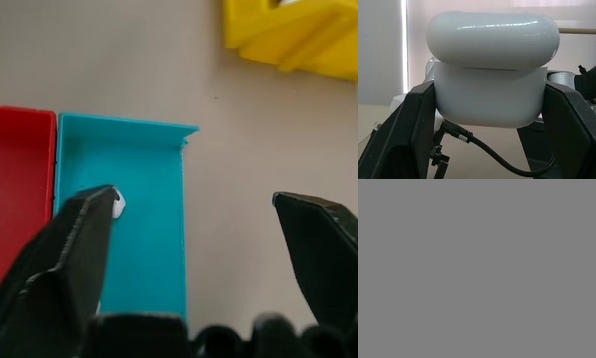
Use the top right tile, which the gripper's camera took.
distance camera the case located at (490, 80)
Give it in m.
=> 0.088
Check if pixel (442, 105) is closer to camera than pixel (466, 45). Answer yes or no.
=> No.
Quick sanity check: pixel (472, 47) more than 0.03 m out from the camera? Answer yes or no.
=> Yes.
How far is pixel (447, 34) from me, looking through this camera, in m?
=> 0.073
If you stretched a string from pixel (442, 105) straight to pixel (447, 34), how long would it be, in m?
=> 0.036
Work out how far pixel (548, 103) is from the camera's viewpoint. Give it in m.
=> 0.092
